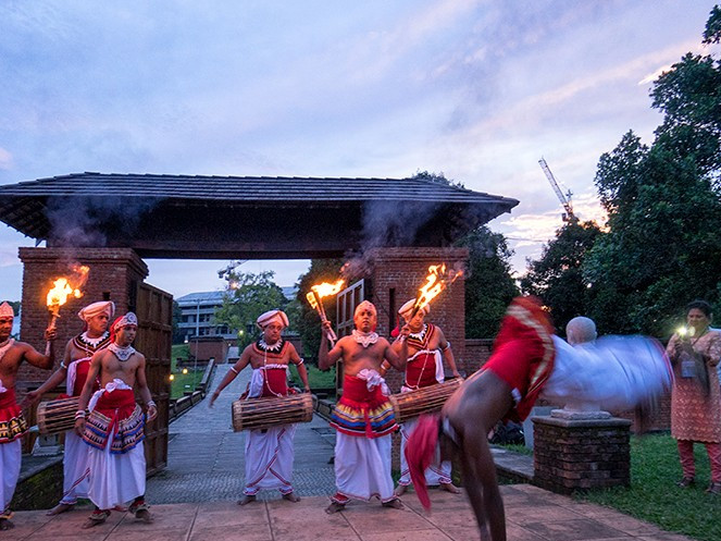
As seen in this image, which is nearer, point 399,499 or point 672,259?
point 399,499

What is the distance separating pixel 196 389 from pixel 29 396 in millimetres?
24406

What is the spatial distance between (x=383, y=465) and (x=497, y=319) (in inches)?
858

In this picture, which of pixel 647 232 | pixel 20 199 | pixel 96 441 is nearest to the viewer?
pixel 96 441

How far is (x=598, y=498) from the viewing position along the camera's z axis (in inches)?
227

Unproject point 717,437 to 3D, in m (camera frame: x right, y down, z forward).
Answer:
(3.71, 1.74, 6.04)

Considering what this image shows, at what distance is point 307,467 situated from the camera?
10.7m

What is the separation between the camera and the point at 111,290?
8385mm

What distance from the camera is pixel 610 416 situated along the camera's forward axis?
6.12m

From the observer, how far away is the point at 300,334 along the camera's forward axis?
4370 cm

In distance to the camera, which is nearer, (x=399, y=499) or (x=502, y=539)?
(x=502, y=539)

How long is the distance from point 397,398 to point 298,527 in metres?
1.50

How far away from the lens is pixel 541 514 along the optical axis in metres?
5.28

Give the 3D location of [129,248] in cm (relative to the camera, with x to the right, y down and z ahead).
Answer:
(-362, -33, 868)

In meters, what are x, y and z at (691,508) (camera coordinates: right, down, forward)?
(3.06, 2.22, 5.37)

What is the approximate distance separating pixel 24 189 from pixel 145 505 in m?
5.52

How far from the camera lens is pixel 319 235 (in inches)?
383

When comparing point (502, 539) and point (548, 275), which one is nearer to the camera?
point (502, 539)

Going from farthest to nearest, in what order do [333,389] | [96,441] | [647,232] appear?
[333,389]
[647,232]
[96,441]

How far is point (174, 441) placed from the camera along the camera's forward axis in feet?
47.0

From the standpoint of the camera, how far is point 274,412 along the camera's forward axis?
18.8ft

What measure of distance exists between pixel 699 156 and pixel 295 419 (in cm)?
1647

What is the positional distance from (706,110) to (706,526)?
15.9 metres
